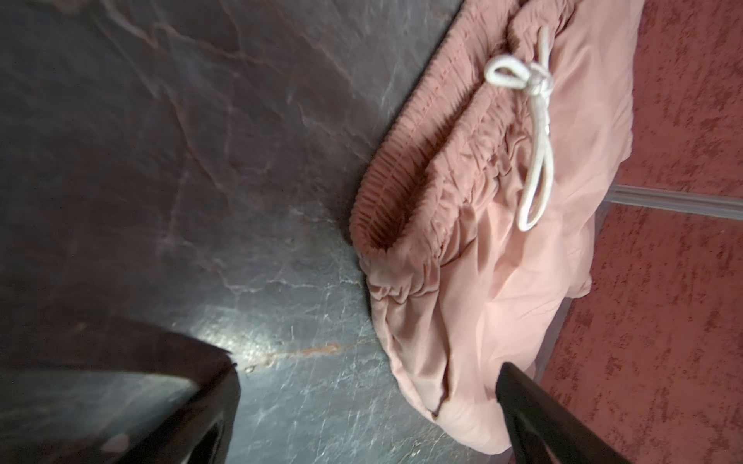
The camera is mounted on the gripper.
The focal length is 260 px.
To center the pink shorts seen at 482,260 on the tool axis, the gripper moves 0.062 m to the right and 0.012 m up.
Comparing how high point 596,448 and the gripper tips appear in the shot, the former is lower.
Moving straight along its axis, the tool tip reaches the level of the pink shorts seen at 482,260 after 0.055 m.
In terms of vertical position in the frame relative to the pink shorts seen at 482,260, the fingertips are further down.
